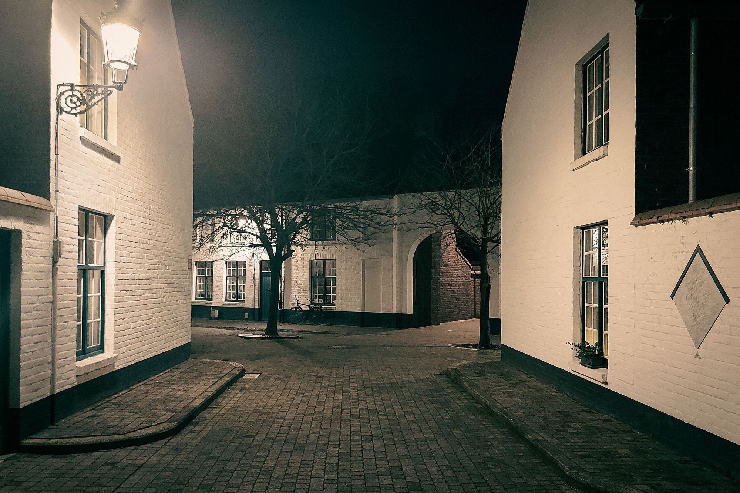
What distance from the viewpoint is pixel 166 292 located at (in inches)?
433

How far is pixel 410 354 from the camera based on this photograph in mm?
15391

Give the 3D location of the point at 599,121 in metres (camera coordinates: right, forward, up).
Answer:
(3.36, 8.30, 1.83)

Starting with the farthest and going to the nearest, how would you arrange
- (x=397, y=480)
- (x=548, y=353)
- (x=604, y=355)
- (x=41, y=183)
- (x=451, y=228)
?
(x=451, y=228)
(x=548, y=353)
(x=604, y=355)
(x=41, y=183)
(x=397, y=480)

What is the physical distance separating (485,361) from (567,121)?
19.5ft

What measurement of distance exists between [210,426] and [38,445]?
2.00 metres

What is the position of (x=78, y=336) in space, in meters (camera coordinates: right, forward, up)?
(-4.10, 7.99, -1.26)

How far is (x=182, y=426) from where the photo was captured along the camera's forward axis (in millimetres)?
7188

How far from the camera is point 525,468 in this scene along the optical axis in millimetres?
5734

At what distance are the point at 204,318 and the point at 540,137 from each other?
21.0 metres

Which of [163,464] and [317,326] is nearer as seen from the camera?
[163,464]

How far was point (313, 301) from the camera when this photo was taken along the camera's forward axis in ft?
83.6

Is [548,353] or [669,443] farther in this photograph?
[548,353]

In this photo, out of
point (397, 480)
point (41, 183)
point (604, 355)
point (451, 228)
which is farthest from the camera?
point (451, 228)

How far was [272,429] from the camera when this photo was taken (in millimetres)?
7230

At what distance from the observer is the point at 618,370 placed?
7203 millimetres

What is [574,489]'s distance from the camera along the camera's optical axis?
16.7ft

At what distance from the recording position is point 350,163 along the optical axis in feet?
67.1

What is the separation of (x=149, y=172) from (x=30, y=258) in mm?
4244

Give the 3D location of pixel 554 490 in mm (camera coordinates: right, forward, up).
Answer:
(1650, 5074, -2181)

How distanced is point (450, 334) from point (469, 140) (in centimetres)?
712

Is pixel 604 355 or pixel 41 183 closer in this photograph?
pixel 41 183

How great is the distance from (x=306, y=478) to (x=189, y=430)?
2473mm
